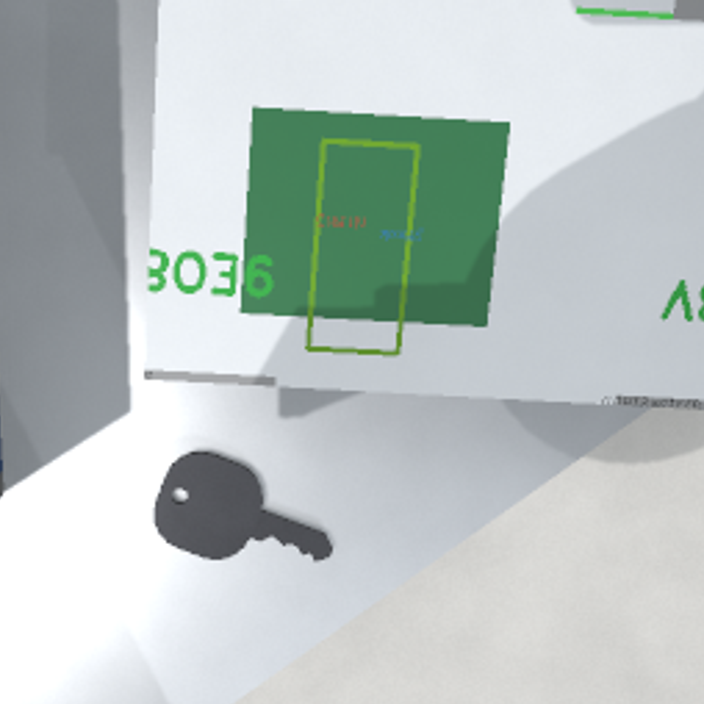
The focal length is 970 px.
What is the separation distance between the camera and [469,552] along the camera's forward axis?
253mm

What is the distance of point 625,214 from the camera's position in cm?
21.1

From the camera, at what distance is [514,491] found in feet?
0.82

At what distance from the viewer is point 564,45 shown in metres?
0.21

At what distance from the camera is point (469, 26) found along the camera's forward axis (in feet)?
0.67

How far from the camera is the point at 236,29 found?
0.20 metres

